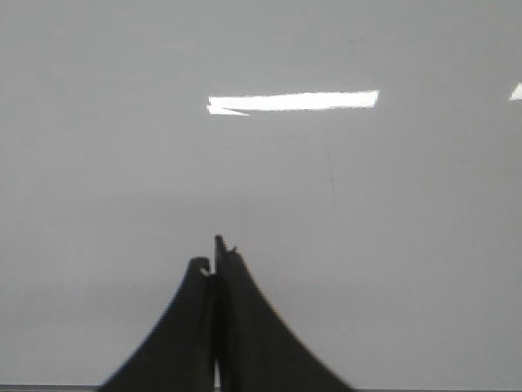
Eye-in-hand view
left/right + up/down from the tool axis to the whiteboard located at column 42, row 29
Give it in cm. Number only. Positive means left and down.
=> [+12.6, -3.2]
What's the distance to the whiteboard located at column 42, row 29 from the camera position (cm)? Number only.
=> 36.0
